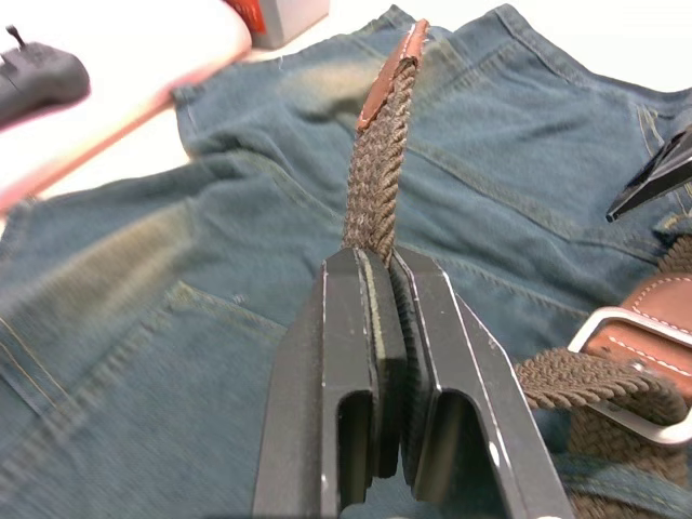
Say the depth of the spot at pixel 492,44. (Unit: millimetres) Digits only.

382

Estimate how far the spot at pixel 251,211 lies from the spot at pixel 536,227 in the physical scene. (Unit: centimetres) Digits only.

18.7

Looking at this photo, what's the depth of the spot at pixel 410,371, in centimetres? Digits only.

6.3

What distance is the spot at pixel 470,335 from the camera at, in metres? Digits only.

0.065

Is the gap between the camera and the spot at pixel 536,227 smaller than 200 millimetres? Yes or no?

No

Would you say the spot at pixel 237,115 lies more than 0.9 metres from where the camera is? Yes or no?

No

